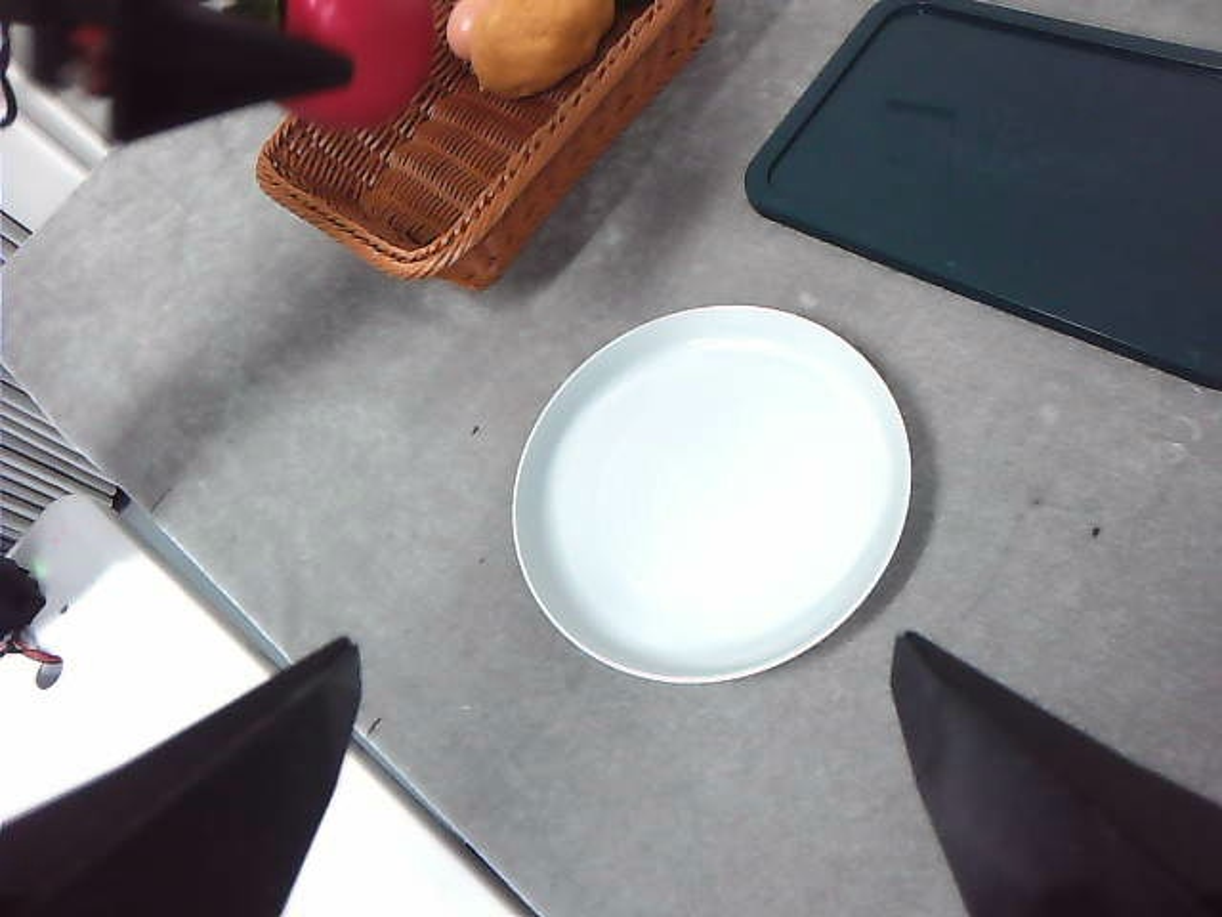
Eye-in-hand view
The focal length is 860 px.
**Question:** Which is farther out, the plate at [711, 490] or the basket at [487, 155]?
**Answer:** basket

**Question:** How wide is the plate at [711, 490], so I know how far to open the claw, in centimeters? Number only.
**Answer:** 18.5

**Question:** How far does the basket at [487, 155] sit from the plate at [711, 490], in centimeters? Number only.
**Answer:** 28.4

